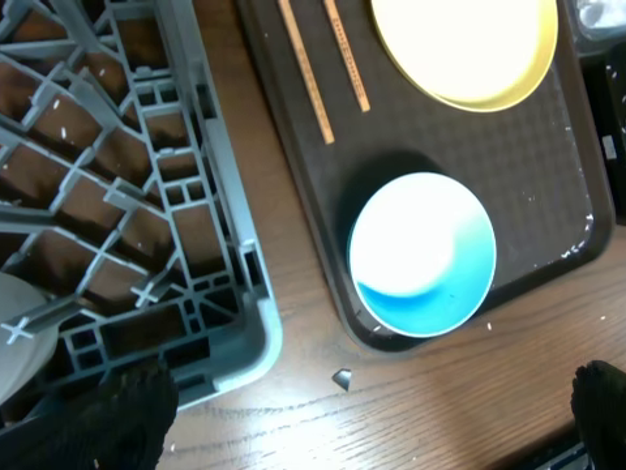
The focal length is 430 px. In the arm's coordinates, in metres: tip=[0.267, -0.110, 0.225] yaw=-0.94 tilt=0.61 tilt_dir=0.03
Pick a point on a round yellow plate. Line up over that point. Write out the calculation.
Round yellow plate: pixel (468, 46)
Going straight down, the gripper lands at: (271, 308)
Gap right in the picture ≈ 0.183 m
Gap up in the picture ≈ 0.215 m
Picture right, in the arm's axes = (cos(yaw), sin(yaw)) = (cos(-0.94), sin(-0.94)) = (0.590, -0.808)
Picture up, in the arm's axes = (-sin(yaw), cos(yaw)) = (0.808, 0.590)
Move = gap right × picture right + gap up × picture up = 0.183 × (0.590, -0.808) + 0.215 × (0.808, 0.590) = (0.282, -0.021) m
Target = tip + move = (0.267, -0.110) + (0.282, -0.021) = (0.549, -0.131) m
Length of the move = √(0.282² + (-0.021)²) = 0.283 m
Lined up already (within 0.02 m)? 0.283 ≥ 0.02, so no
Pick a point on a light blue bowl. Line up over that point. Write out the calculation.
Light blue bowl: pixel (423, 247)
Going straight down, the gripper lands at: (271, 308)
Gap right in the picture ≈ 0.139 m
Gap up in the picture ≈ 0.035 m
Picture right, in the arm's axes = (cos(yaw), sin(yaw)) = (cos(-0.94), sin(-0.94)) = (0.590, -0.808)
Picture up, in the arm's axes = (-sin(yaw), cos(yaw)) = (0.808, 0.590)
Move = gap right × picture right + gap up × picture up = 0.139 × (0.590, -0.808) + 0.035 × (0.808, 0.590) = (0.110, -0.092) m
Target = tip + move = (0.267, -0.110) + (0.110, -0.092) = (0.377, -0.202) m
Length of the move = √(0.110² + (-0.092)²) = 0.143 m
Lined up already (within 0.02 m)? 0.143 ≥ 0.02, so no
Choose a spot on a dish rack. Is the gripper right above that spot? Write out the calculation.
Dish rack: pixel (93, 157)
Going straight down, the gripper lands at: (271, 308)
Gap right in the picture ≈ -0.102 m
Gap up in the picture ≈ 0.089 m
Picture right, in the arm's axes = (cos(yaw), sin(yaw)) = (cos(-0.94), sin(-0.94)) = (0.590, -0.808)
Picture up, in the arm's axes = (-sin(yaw), cos(yaw)) = (0.808, 0.590)
Move = gap right × picture right + gap up × picture up = -0.102 × (0.590, -0.808) + 0.089 × (0.808, 0.590) = (0.012, 0.135) m
Target = tip + move = (0.267, -0.110) + (0.012, 0.135) = (0.279, 0.025) m
Length of the move = √(0.012² + 0.135²) = 0.136 m
Lined up (within 0.02 m)? 0.136 ≥ 0.02, so no
